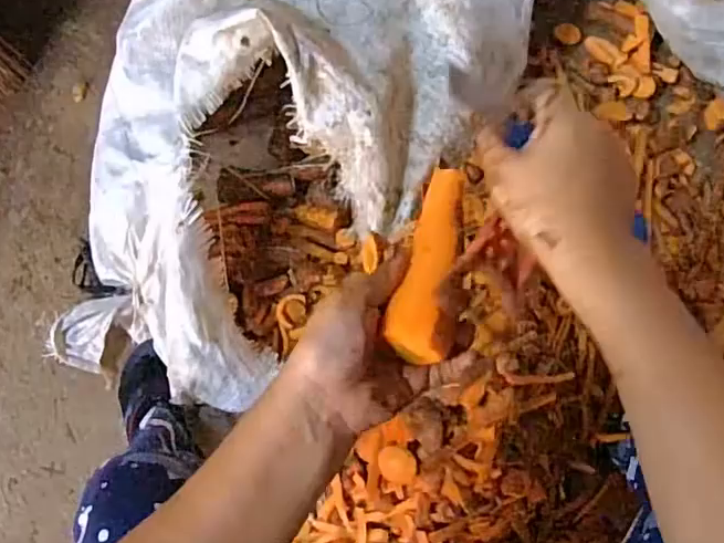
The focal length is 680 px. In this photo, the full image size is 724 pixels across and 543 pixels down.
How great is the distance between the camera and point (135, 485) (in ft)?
1.386

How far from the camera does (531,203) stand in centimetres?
34.1

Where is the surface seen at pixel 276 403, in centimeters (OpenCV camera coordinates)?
(-4.5, 7.1, 35.7)

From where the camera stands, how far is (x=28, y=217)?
38.11 inches

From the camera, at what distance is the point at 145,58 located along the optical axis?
856 millimetres

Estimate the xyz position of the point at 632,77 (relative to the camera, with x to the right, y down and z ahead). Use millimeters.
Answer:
(403, -282, 918)

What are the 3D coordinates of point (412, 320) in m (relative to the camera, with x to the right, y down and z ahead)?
(0.028, 0.027, 0.371)

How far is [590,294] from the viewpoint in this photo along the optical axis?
1.109 feet

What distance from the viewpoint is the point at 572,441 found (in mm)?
718

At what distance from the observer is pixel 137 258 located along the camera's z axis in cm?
86.8

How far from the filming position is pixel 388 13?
0.806 meters

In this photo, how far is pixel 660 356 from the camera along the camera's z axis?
325mm
